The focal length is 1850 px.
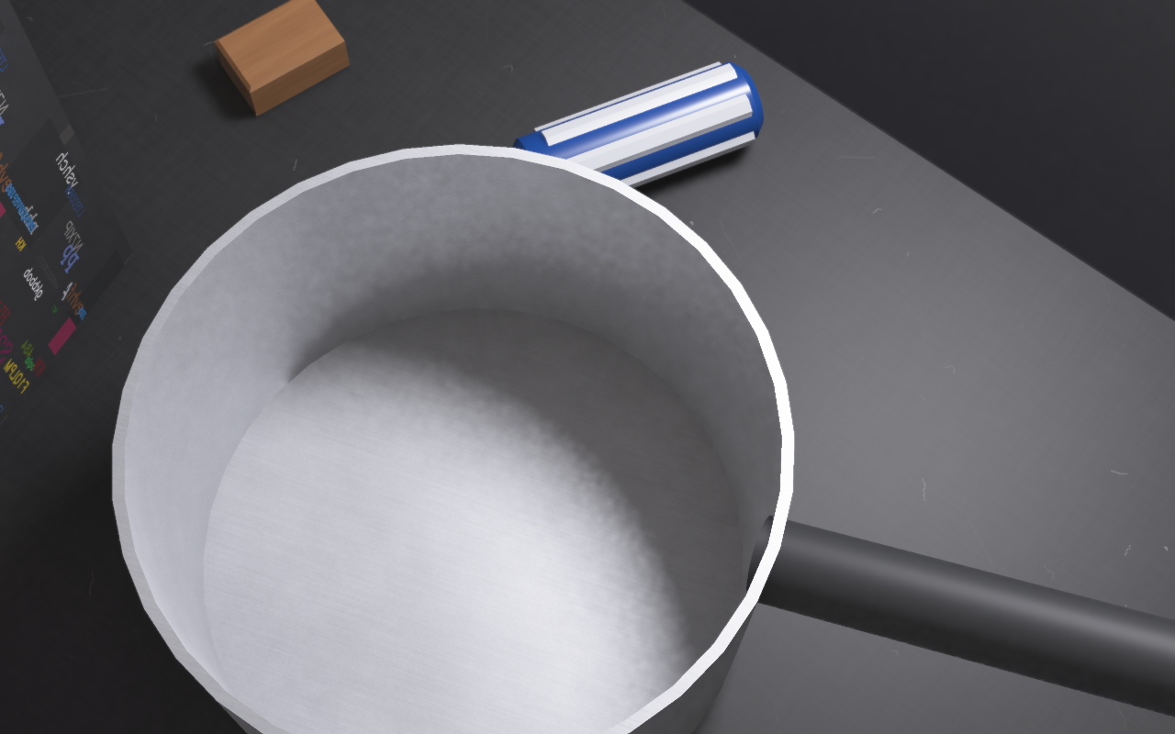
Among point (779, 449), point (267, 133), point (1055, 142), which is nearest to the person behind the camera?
point (779, 449)

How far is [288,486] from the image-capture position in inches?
21.81

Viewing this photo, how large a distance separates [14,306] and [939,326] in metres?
0.280

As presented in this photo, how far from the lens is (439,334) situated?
1.883ft

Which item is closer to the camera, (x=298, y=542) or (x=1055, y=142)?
(x=298, y=542)

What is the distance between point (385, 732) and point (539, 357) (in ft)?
0.406

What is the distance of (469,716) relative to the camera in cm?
52.7

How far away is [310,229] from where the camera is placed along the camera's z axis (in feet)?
1.667

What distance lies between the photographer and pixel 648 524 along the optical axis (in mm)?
550

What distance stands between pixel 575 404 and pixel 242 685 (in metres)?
0.129

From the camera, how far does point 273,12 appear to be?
60.6 cm

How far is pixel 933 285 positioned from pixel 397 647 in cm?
20.2

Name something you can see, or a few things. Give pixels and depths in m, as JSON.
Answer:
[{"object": "block", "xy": [282, 53], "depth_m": 0.600}]

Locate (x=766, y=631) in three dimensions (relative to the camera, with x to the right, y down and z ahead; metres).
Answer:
(0.052, 0.077, 0.541)

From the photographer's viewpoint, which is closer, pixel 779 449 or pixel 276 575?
pixel 779 449

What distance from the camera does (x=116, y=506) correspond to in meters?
0.455

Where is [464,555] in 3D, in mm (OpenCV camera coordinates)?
(-36, 56, 546)

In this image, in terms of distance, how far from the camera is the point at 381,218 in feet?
1.702
